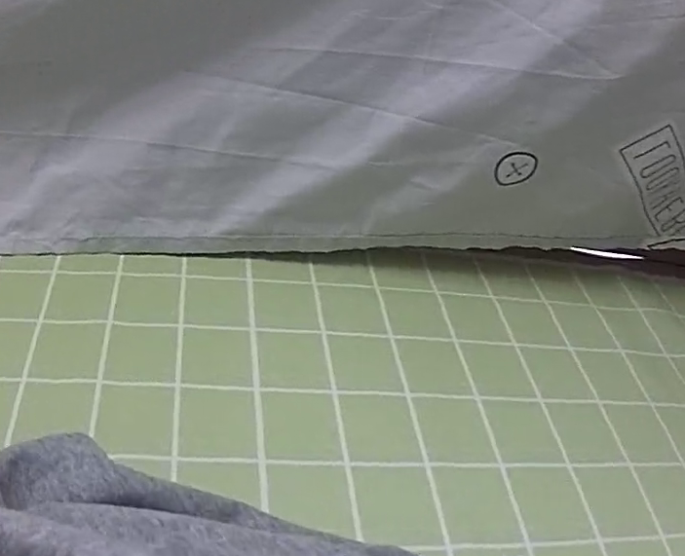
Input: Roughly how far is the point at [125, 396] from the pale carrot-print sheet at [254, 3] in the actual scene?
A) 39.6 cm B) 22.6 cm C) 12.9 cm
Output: B)
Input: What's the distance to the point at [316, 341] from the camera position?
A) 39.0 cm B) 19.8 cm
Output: A)
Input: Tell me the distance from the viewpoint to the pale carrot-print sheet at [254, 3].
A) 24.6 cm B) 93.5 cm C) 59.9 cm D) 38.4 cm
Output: D)
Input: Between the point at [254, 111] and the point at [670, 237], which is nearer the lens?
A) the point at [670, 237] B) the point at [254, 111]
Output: B)
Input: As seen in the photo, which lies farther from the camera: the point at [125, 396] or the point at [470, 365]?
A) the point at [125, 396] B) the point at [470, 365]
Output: B)
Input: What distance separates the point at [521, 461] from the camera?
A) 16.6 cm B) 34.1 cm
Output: B)
